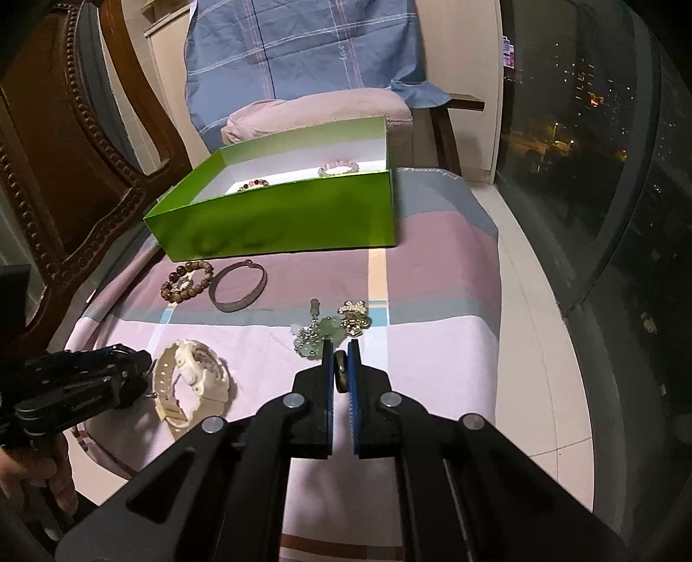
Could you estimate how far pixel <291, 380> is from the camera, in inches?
Maybe 6 in.
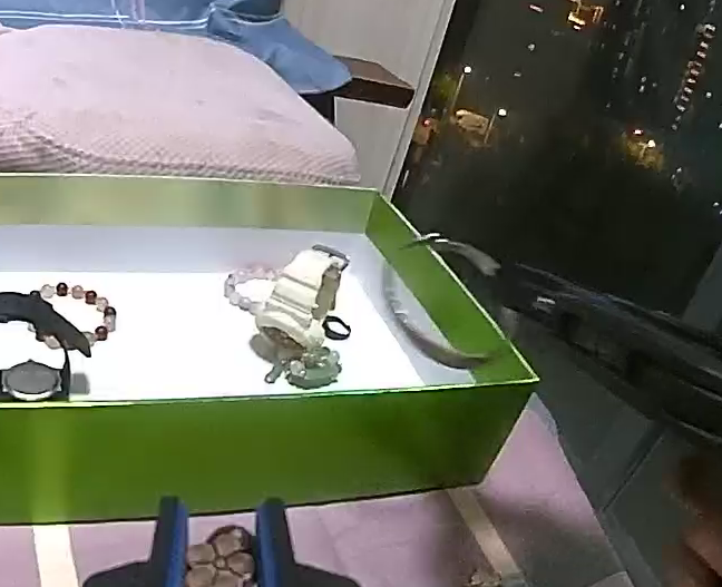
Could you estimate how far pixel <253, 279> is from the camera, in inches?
Maybe 18 in.
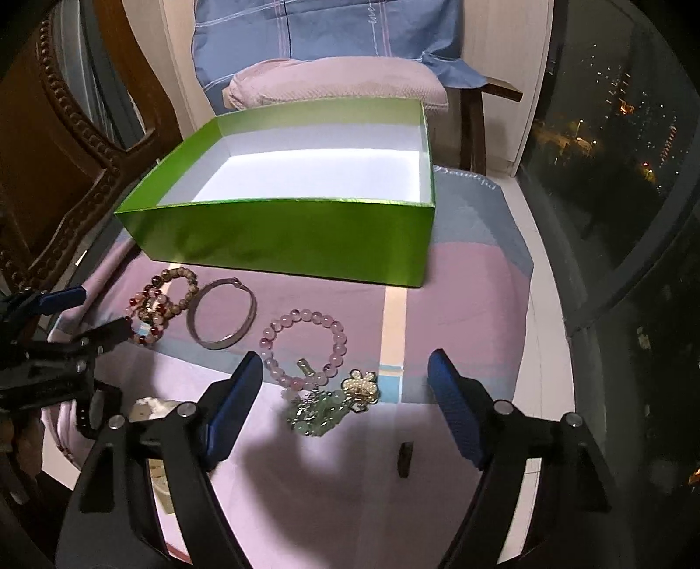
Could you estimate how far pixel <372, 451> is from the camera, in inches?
Maybe 5 in.
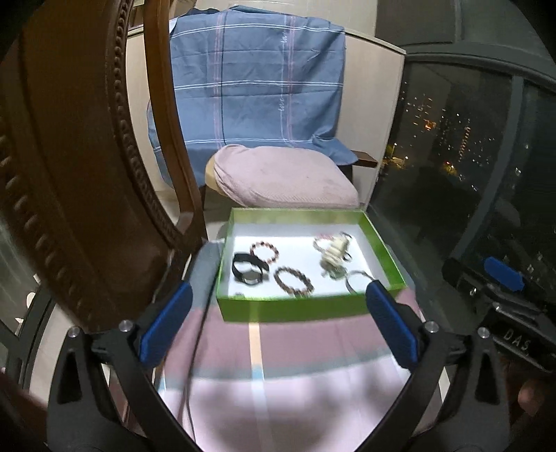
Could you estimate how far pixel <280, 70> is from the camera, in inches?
Maybe 32 in.
